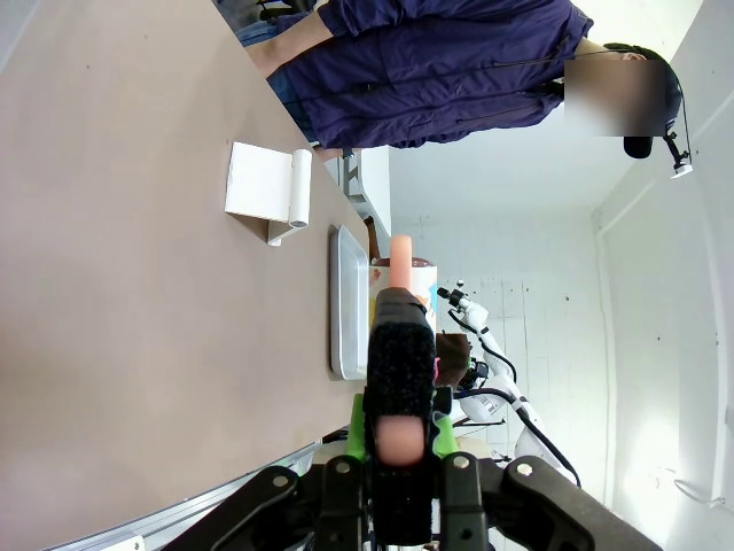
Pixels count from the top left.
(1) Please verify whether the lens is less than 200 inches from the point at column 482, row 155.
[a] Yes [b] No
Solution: [a] Yes
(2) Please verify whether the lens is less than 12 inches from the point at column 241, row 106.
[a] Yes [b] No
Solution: [b] No
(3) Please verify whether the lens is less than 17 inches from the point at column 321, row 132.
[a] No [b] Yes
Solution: [a] No
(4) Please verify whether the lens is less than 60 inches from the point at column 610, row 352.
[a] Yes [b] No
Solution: [b] No
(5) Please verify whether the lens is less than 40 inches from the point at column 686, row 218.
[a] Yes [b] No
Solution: [b] No
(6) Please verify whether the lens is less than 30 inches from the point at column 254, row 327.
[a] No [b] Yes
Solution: [b] Yes
